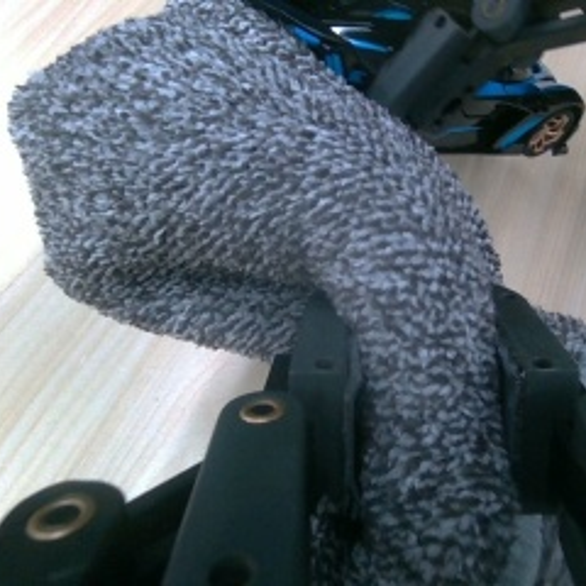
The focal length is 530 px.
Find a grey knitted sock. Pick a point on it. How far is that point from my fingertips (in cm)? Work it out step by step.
Where the fingertips would meet: pixel (406, 328), depth ≈ 11.4 cm
Grey knitted sock: pixel (247, 208), depth ≈ 8.5 cm
Forward = object depth - fingertip depth = 8.5 - 11.4 = -2.9 cm
Right of the fingertips ≈ -2.8 cm
Down from the fingertips ≈ -2.1 cm
Distance = √(forward² + right² + down²) = √((-2.9)² + (-2.8)² + (-2.1)²) = 4.5 cm
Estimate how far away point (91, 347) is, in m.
0.200
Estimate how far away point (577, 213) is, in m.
0.243
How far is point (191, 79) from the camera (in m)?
0.085
